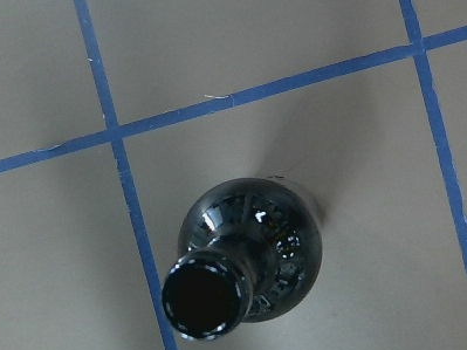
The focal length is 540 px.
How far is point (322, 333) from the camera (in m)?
0.42
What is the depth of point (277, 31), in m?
0.41
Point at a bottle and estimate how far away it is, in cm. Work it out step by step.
Pixel: (237, 222)
Opposite edges: (213, 188), (259, 321)
Size in the image = √((259 − 213)² + (321 − 188)²) = 141 px
Actual size ≈ 6.9 cm
Depth = focal length × actual size / size in the image = 540 × 6.9 / 141 = 26.4 cm
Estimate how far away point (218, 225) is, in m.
0.26
